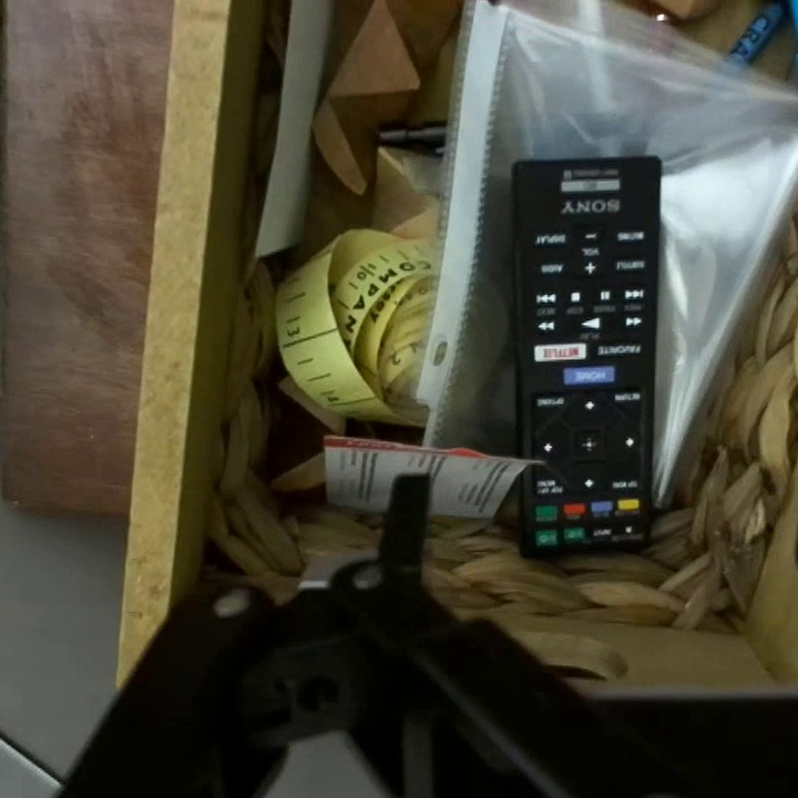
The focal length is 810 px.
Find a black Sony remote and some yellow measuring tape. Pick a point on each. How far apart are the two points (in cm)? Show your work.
Black Sony remote: at (585, 201), depth ~ 24.3 cm
Yellow measuring tape: at (355, 300), depth ~ 24.0 cm
Offset in the image plane ~ 7.5 cm
Depth offset = 24.3 - 24.0 = 0.3 cm
Straight-line distance = sqrt(offset in the image plane**2 + depth offset**2) = sqrt(7.5**2 + 0.3**2) = 7.5 cm
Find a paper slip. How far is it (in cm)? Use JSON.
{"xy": [472, 478], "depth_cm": 25.0}
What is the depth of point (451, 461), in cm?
23.6
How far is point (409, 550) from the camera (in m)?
0.13
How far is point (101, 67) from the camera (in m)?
0.26
